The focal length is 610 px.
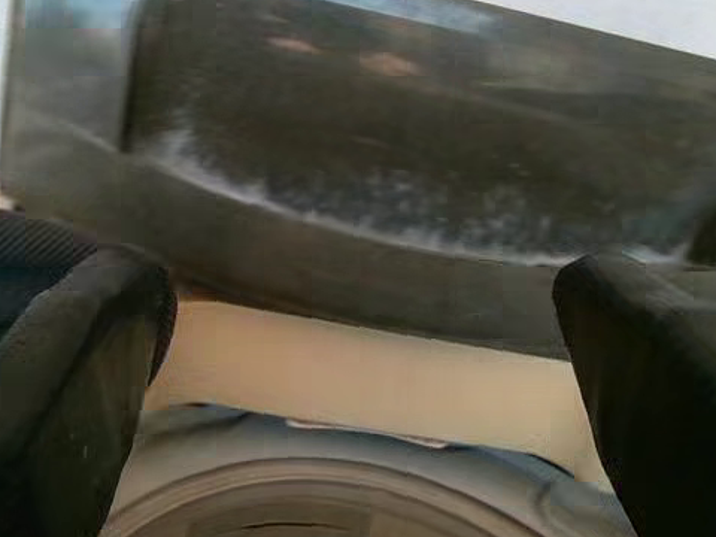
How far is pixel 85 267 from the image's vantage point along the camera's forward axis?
85 mm

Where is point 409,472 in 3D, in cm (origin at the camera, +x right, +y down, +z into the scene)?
(3.3, 13.5, 41.0)

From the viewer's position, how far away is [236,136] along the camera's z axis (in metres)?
0.304

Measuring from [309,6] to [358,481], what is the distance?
0.300m

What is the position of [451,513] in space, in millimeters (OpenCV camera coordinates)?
(62, 167, 425)

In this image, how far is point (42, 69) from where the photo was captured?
281mm

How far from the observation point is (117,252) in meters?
0.092

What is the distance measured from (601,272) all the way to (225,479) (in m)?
0.364

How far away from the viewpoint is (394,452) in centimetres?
40.5

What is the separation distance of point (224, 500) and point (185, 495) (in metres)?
0.026

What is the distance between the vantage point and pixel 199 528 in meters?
0.418

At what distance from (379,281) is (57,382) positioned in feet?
0.924

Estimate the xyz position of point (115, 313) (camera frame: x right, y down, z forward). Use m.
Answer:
(-0.031, 0.006, 0.074)

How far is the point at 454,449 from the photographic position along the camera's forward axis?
0.407 meters

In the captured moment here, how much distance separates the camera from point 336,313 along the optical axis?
35.4 centimetres

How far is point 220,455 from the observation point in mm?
398

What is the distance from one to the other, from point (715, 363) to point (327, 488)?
377 mm
